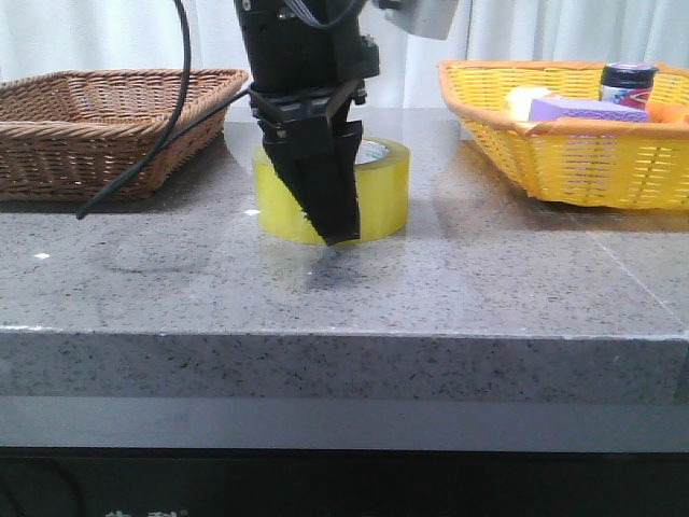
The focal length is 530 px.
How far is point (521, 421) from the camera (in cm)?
29.3
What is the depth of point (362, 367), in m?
0.256
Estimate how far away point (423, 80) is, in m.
0.814
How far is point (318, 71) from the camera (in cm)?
27.9
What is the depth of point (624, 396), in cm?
25.9
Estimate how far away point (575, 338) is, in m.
0.248
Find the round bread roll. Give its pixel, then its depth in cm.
(517, 100), 58.5 cm
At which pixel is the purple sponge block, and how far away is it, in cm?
(614, 110), 53.3 cm
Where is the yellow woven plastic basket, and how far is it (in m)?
(612, 165), 0.341 m
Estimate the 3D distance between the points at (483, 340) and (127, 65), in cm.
78.4
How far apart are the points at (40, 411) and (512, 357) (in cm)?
25.5
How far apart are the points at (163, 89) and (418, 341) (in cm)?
55.4
